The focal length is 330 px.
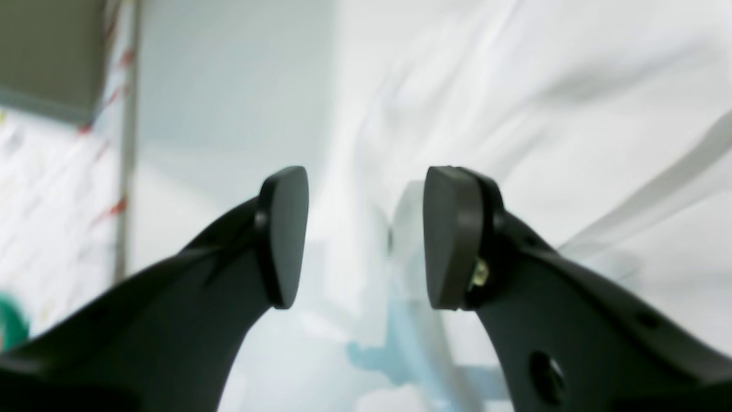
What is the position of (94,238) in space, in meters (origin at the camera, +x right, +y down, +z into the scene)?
(-0.177, 0.021, 0.221)

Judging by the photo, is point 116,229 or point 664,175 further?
point 116,229

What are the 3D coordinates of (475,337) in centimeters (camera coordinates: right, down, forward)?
(5.8, 7.0, 17.5)

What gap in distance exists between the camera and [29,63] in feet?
0.621

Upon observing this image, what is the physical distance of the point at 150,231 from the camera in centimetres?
21.7

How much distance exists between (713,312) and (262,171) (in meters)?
0.244

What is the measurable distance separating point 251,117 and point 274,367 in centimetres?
15.0

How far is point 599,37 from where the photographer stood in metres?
0.170

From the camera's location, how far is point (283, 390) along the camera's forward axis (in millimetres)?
195

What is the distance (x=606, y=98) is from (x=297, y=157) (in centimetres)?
17.1

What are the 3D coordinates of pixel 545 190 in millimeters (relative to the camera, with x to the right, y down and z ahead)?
(94, -8, 170)

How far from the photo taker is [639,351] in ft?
0.156

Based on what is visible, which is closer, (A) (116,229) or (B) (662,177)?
(B) (662,177)

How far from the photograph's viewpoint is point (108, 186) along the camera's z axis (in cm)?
22.1

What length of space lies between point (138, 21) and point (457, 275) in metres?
0.269

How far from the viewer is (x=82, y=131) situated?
0.757 feet

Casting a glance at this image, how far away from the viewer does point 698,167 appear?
15.2cm

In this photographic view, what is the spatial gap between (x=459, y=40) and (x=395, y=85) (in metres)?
0.044

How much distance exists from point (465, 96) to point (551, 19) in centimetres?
6.2

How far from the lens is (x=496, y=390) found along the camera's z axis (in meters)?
0.171
